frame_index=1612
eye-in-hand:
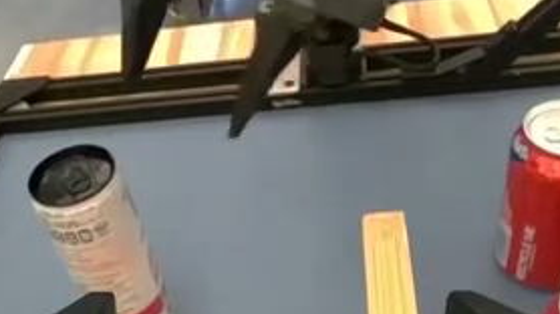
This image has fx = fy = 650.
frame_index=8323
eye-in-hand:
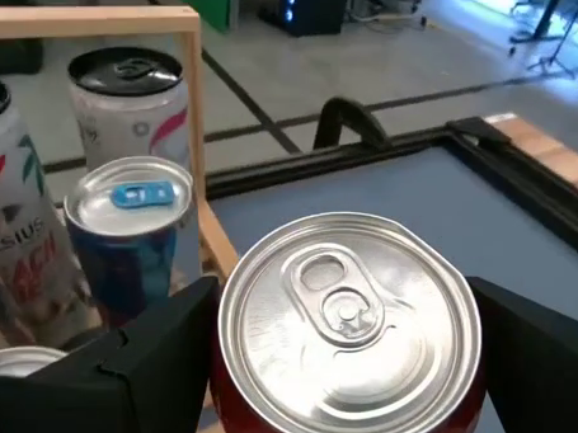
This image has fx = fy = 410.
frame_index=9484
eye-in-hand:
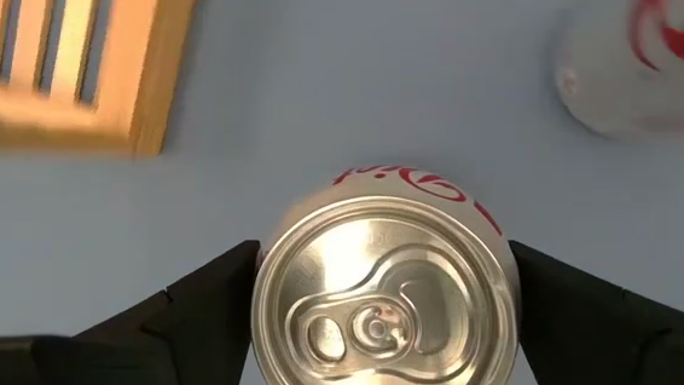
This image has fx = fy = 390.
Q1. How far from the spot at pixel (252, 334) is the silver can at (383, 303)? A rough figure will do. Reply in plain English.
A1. Looks like 3 cm.

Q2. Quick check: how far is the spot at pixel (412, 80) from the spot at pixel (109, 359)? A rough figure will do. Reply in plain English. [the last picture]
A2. Approximately 16 cm.

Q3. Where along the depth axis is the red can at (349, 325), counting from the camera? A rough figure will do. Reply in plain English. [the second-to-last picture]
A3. The depth is 8 cm.

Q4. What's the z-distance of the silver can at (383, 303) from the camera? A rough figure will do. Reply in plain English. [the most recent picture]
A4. Depth: 8 cm.

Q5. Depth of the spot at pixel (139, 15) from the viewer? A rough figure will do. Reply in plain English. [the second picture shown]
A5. Around 24 cm.

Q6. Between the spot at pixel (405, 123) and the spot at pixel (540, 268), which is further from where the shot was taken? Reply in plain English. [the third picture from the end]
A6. The spot at pixel (405, 123) is deeper.

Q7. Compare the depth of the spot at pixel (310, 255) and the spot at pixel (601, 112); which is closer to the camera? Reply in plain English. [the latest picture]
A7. The spot at pixel (310, 255) is nearer.

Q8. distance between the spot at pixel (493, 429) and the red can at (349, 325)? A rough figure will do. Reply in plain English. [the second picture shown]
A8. My estimate is 26 cm.

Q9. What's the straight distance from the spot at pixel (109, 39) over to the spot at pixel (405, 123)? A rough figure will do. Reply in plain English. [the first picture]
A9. Around 41 cm, point to point.

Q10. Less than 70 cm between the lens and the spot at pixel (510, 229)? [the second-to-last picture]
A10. Yes.

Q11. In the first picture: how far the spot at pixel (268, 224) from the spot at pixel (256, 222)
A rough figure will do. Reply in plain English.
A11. About 1 cm.

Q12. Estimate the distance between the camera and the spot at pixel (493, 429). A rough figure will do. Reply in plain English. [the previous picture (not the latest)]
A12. 27 cm.

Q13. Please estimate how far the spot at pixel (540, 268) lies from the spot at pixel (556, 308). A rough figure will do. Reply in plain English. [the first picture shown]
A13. My estimate is 14 cm.

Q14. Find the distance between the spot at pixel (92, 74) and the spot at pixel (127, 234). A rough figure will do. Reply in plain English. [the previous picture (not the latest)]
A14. roughly 9 cm

